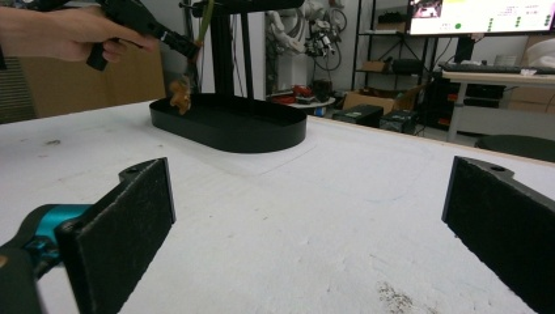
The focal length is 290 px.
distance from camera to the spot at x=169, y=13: 86 in
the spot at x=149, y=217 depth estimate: 3 in
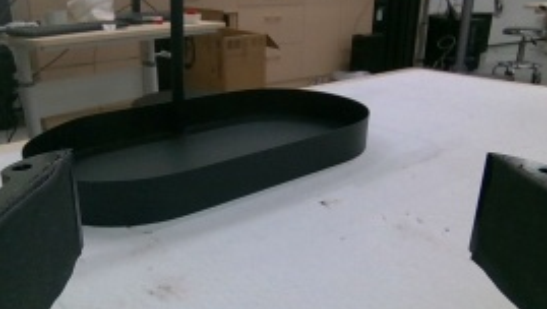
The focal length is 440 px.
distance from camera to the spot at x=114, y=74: 76 in
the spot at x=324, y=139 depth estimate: 13 in
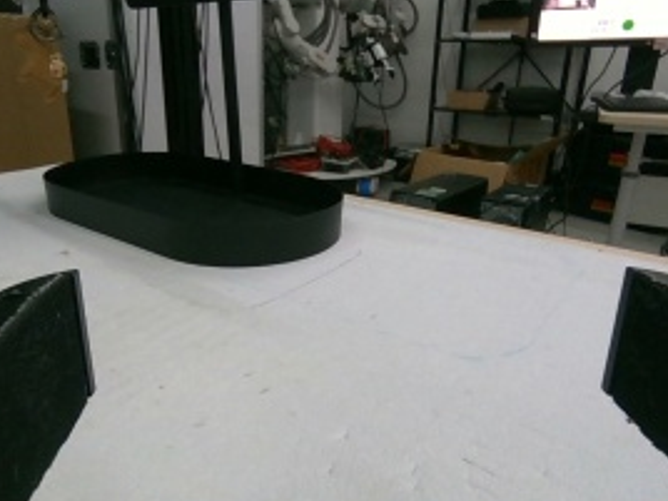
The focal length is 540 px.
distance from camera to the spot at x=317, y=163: 121 in
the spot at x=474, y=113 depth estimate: 120 in
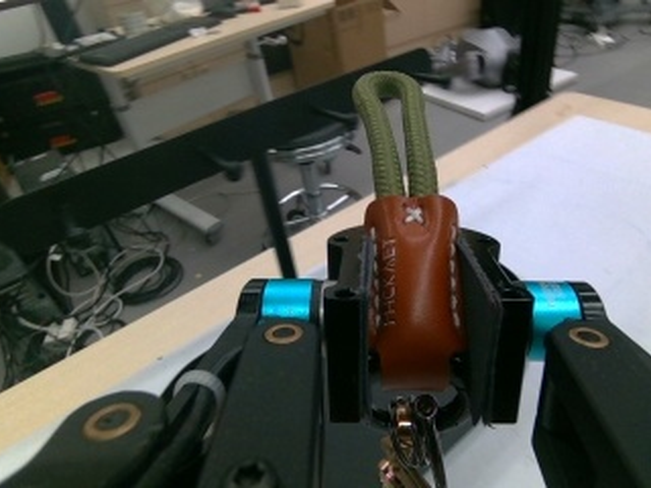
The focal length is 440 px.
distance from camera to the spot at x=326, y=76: 88 in
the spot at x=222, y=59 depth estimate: 70 in
